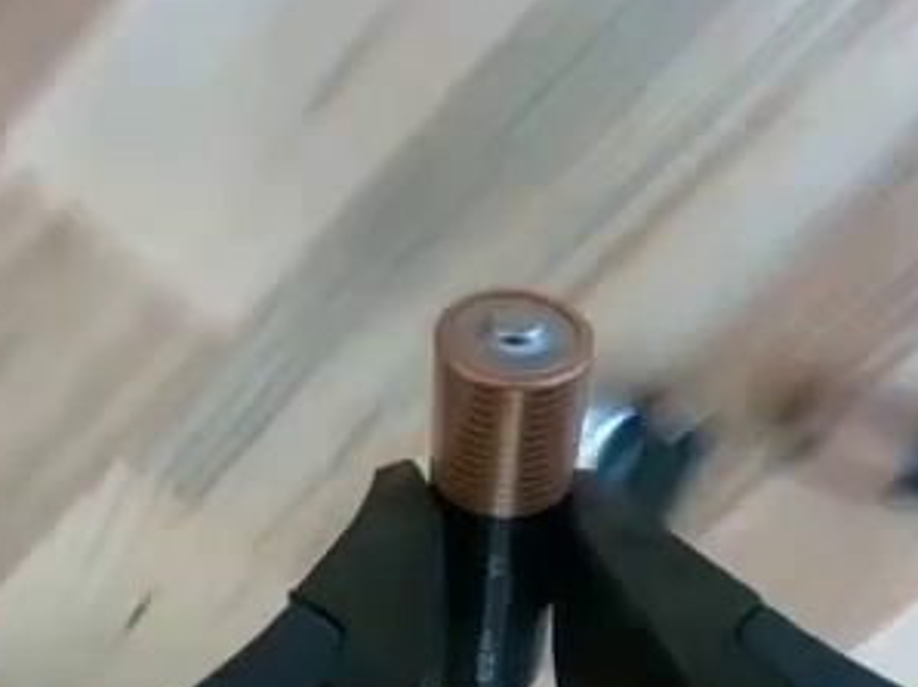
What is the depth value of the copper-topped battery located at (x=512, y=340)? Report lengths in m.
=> 0.087 m
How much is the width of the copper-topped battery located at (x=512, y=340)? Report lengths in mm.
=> 13 mm
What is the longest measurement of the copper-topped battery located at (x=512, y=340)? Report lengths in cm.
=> 2.0 cm
